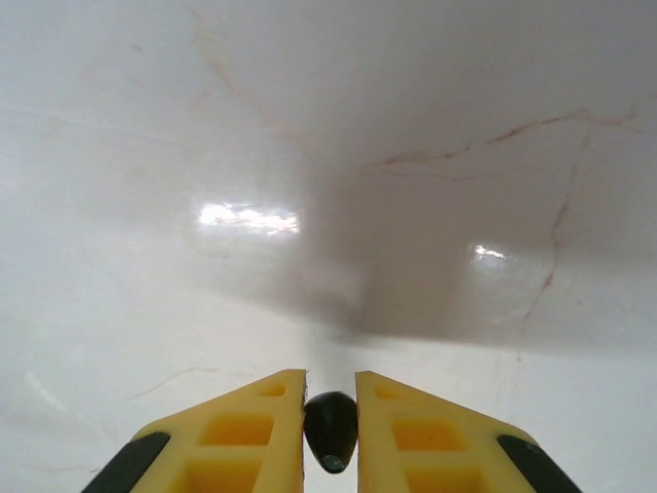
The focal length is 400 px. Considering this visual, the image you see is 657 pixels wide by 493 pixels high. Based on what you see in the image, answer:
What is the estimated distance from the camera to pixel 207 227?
99mm

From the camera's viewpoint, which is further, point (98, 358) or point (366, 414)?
point (98, 358)

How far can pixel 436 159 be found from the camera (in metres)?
0.079

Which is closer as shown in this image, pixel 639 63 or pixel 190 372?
pixel 639 63

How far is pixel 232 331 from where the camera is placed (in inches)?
4.53

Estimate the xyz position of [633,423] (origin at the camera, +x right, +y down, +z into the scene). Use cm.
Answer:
(7.9, 4.6, 10.2)

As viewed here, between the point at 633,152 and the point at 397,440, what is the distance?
0.066 m

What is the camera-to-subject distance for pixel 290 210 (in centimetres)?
9.2

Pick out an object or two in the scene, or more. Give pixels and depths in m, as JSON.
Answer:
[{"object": "small black earbud", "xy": [331, 429], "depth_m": 0.090}]

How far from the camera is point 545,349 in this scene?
0.097m

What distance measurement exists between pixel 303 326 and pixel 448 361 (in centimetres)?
3.9

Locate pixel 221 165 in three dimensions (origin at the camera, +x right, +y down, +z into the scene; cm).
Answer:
(-2.3, -1.8, 9.0)

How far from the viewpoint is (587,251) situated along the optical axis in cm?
8.2

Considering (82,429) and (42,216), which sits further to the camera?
(82,429)

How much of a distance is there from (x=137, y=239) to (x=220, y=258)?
2.3cm

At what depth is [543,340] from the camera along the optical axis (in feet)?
0.313

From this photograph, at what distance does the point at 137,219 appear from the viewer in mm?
102

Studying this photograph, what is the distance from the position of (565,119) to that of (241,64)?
0.200 ft
